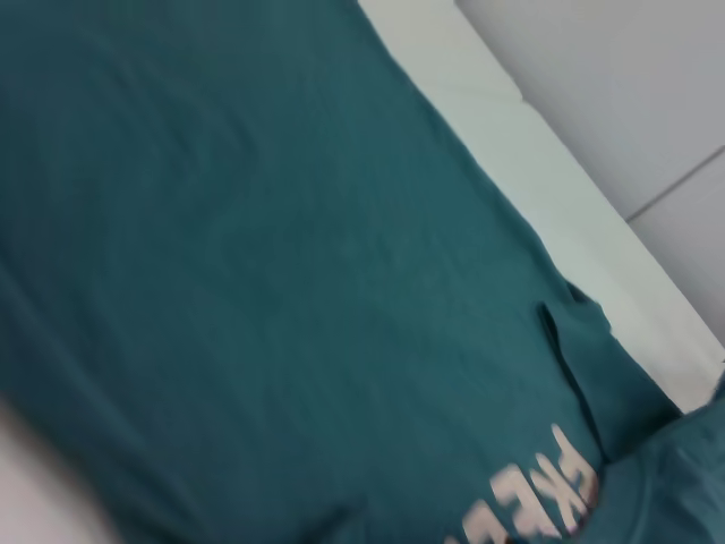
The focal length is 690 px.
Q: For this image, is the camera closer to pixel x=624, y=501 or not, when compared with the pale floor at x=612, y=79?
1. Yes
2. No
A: 1
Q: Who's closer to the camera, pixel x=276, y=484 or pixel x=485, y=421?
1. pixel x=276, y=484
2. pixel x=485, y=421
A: 1
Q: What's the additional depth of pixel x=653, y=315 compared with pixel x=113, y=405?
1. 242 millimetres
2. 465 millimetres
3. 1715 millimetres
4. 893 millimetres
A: 2
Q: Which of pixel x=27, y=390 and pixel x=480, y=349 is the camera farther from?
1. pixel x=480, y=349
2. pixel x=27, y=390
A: 1
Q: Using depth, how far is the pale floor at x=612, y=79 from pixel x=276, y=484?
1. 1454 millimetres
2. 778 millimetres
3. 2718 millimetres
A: 2
